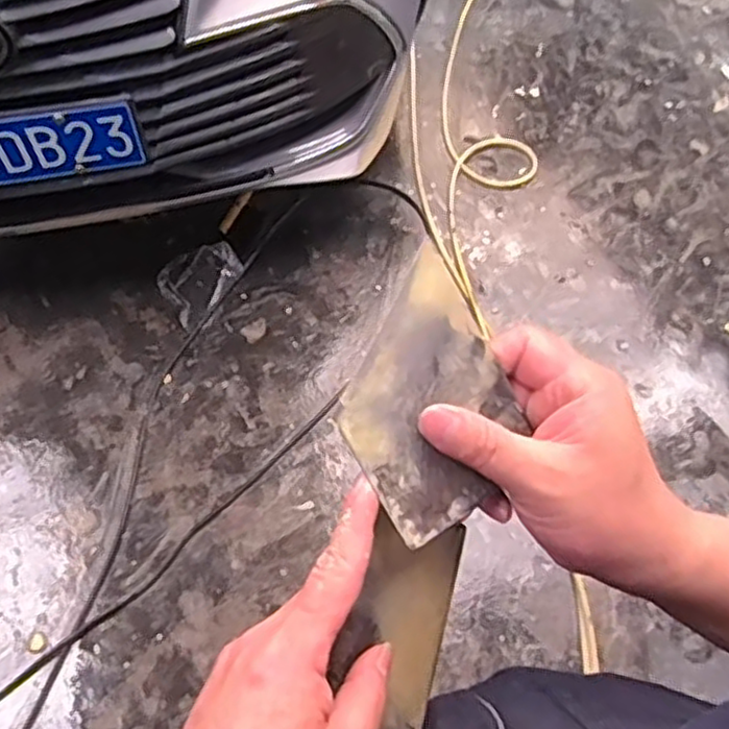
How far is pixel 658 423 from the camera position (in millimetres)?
1600

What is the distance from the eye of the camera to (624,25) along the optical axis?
2.082m

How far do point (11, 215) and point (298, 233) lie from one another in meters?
0.611

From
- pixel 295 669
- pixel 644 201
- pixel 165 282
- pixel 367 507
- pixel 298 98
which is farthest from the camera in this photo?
pixel 644 201

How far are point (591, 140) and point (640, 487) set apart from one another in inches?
71.22

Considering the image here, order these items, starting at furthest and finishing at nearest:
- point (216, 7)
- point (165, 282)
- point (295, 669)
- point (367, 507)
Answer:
point (165, 282) > point (216, 7) > point (367, 507) > point (295, 669)

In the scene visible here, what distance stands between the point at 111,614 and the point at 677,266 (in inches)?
57.66

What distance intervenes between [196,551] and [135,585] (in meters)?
0.125

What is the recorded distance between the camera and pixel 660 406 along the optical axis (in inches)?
63.40

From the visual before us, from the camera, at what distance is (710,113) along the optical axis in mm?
1997

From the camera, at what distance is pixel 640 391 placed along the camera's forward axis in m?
1.610

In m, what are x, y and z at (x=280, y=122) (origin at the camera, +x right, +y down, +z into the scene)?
(-0.162, -0.464, 1.419)

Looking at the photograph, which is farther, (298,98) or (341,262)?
(341,262)

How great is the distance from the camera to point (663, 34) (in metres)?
2.093

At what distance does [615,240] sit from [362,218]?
0.613 meters

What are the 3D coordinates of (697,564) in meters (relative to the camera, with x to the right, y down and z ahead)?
(0.138, 0.083, 0.308)

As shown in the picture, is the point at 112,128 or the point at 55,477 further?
the point at 55,477

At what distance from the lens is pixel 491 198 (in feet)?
5.913

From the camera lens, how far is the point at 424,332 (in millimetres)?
308

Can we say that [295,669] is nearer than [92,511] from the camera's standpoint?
Yes

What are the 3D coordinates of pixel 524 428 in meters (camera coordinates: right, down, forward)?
(0.070, 0.028, 0.324)

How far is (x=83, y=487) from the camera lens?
1.446 metres

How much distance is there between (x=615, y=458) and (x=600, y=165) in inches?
69.45
